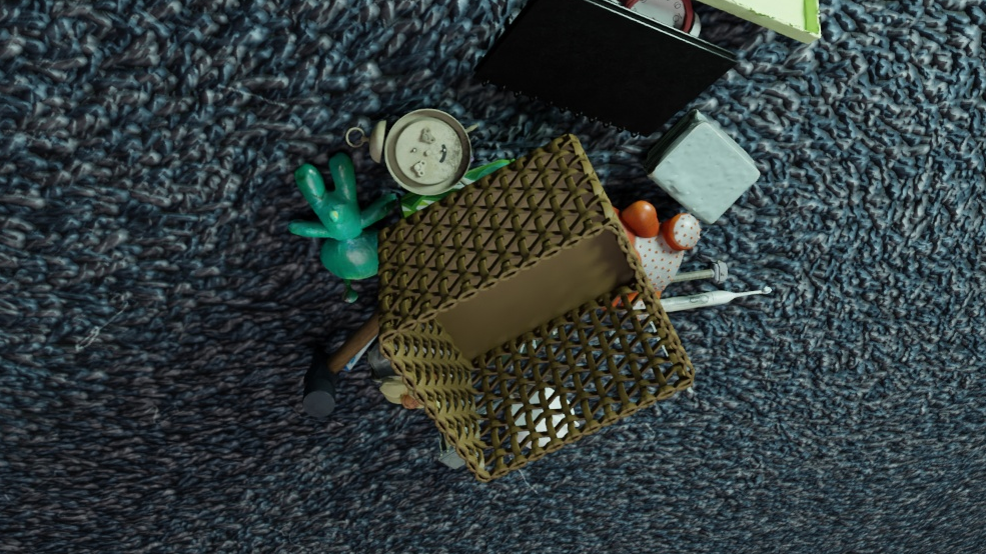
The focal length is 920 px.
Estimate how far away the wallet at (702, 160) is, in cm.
113.3
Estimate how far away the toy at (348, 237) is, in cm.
107.5
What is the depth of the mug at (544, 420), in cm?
138.6
